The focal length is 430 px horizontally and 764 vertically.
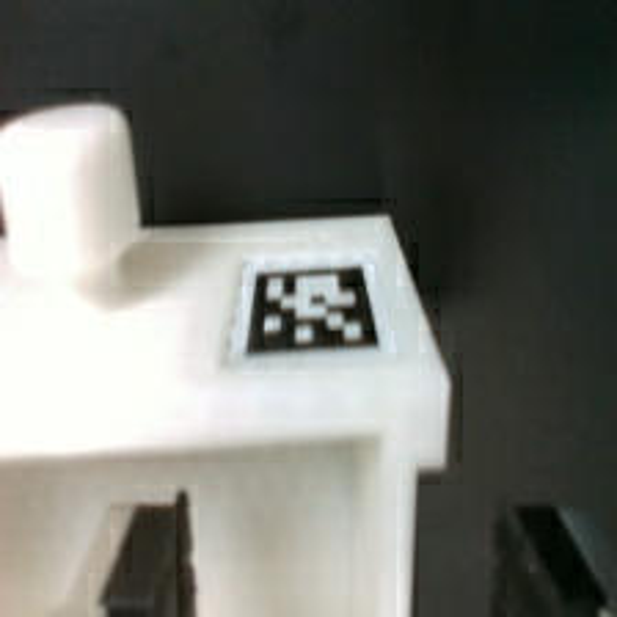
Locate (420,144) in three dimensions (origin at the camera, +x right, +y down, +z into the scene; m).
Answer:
(0.023, -0.020, 0.095)

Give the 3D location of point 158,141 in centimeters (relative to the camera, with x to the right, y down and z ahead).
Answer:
(-3.3, -2.0, 9.3)

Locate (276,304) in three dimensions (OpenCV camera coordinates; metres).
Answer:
(-0.006, 0.000, 0.073)

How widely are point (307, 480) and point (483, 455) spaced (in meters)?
0.05

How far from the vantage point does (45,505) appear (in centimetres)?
11.1

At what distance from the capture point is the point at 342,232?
0.09 meters

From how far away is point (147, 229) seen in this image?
0.319 feet

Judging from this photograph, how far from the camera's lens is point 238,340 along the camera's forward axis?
66 mm

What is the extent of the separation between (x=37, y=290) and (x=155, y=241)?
22mm

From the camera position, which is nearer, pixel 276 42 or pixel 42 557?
pixel 276 42

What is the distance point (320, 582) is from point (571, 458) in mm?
70

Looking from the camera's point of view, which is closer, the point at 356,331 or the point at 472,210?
the point at 356,331

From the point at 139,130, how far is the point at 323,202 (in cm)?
4.0

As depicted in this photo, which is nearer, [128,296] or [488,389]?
[128,296]

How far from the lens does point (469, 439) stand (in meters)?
0.11

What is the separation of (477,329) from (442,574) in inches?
1.71

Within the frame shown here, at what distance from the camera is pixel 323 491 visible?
113 millimetres

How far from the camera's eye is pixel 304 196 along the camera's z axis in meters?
0.10

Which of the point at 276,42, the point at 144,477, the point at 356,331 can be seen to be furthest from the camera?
the point at 144,477

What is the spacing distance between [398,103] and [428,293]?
2.7 cm

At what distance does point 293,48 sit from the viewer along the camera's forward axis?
0.09 metres

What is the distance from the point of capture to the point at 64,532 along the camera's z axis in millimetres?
113

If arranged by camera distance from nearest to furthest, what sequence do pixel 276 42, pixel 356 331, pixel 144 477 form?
pixel 356 331 → pixel 276 42 → pixel 144 477
